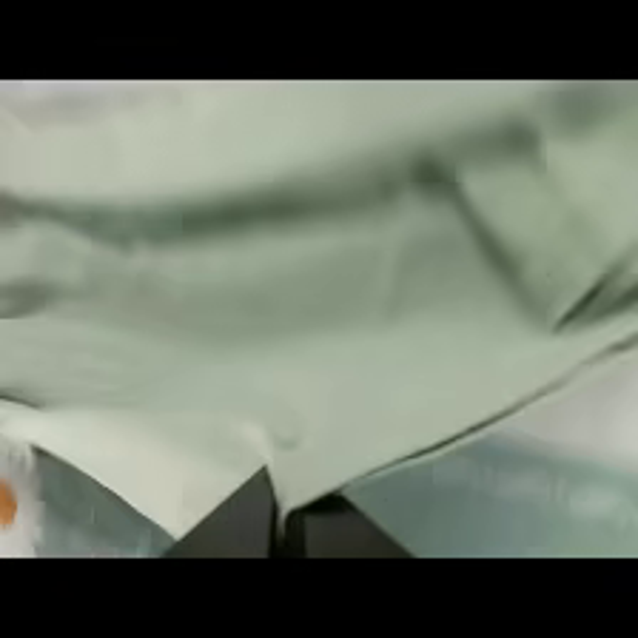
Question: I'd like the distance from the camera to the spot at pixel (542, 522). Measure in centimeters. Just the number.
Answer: 31.6

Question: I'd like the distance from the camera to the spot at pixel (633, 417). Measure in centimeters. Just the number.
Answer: 29.1

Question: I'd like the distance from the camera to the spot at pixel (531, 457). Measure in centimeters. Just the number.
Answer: 31.8

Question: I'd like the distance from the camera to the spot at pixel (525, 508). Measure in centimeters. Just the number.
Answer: 32.1

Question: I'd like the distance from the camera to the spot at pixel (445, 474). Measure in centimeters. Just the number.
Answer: 34.4

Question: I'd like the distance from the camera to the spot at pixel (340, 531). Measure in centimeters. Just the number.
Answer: 14.3

